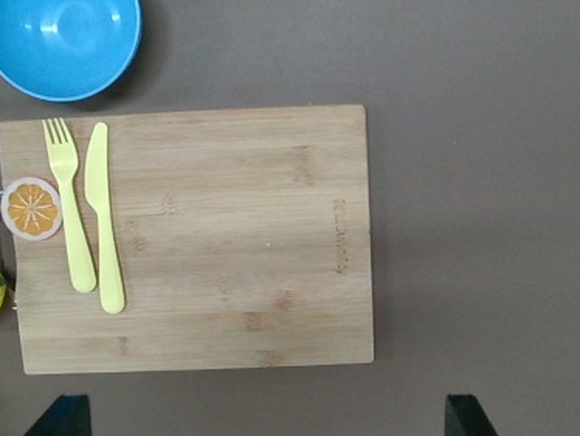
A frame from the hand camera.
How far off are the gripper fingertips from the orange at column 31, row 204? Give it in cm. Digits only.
44.5
